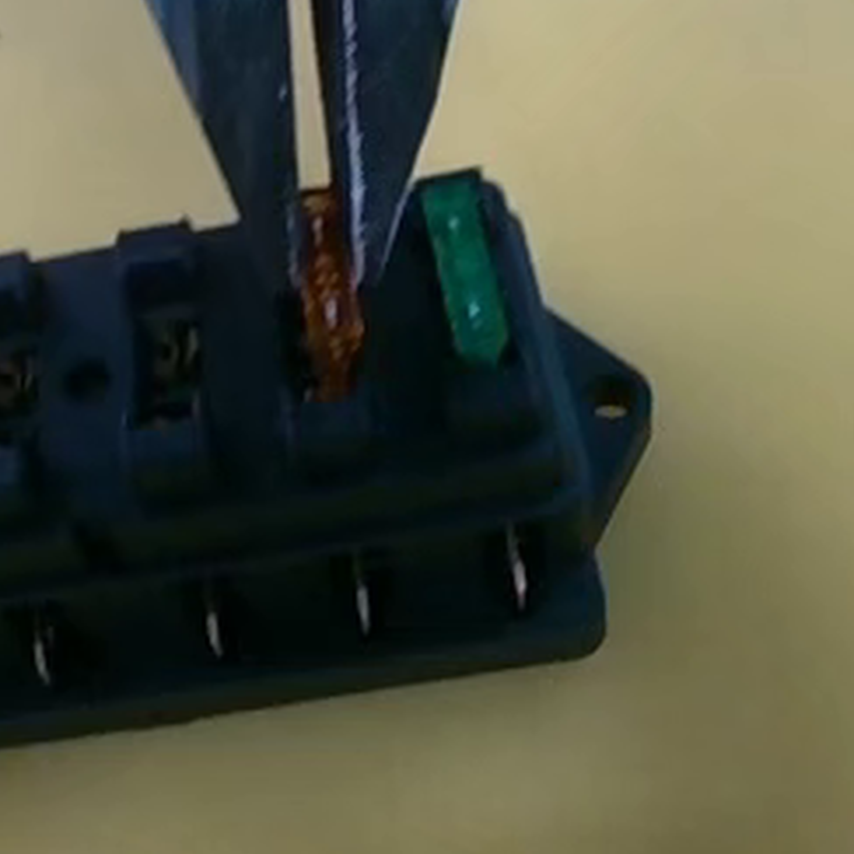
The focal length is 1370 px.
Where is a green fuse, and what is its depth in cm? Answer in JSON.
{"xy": [456, 197], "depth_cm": 13.1}
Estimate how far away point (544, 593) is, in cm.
13.2
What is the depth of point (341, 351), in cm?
12.7
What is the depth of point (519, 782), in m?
0.128
